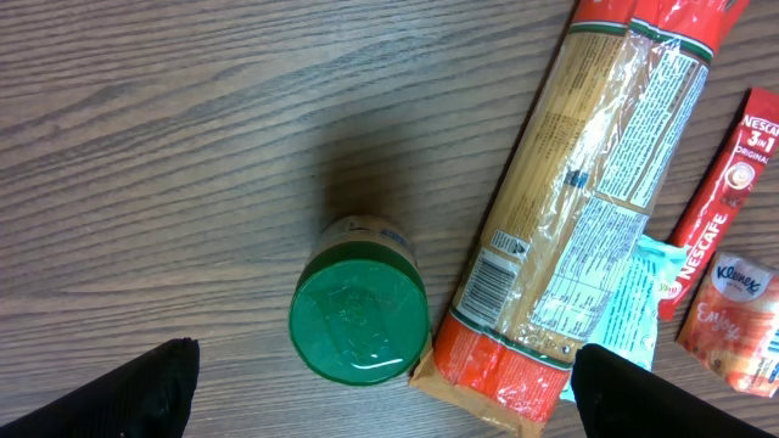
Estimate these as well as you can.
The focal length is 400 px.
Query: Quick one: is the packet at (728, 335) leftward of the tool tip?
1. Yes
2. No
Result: 2
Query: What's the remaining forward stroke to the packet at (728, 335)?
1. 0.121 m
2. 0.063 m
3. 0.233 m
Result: 1
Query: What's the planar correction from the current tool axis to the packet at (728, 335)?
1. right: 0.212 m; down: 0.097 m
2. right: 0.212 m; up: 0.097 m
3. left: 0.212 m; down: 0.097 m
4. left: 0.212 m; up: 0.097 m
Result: 1
